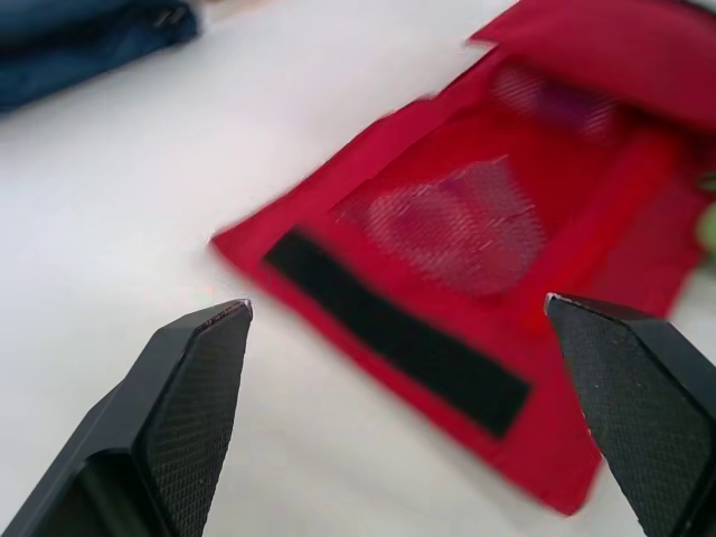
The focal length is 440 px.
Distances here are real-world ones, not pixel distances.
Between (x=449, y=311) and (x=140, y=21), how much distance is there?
0.330 m

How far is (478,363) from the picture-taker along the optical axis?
0.160 m

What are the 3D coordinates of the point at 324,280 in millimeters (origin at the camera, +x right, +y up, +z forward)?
(-14, -4, 185)

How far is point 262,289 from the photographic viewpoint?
0.183 metres

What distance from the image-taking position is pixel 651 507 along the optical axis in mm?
66

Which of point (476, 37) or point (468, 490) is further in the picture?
point (476, 37)

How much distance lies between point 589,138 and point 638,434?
21.6 cm

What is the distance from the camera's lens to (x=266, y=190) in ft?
0.740

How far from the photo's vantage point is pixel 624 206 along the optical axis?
204mm

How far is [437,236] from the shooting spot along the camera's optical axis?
195 millimetres

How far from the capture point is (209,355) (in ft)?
0.251

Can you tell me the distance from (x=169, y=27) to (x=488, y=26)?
25.2cm

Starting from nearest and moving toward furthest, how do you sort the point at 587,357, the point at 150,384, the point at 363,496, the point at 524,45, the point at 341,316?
1. the point at 150,384
2. the point at 587,357
3. the point at 363,496
4. the point at 341,316
5. the point at 524,45

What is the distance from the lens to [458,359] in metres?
0.161

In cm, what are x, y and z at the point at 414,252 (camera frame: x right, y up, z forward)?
(2.4, 0.8, 19.0)

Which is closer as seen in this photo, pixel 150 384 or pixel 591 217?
pixel 150 384

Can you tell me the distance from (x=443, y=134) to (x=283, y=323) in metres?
0.146

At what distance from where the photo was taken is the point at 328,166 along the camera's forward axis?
0.764ft

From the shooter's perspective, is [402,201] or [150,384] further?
[402,201]

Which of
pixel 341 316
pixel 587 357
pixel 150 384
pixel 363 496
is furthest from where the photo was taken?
pixel 341 316

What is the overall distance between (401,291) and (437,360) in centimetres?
3.3

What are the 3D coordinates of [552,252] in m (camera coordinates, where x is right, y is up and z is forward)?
(0.083, 0.008, 0.190)
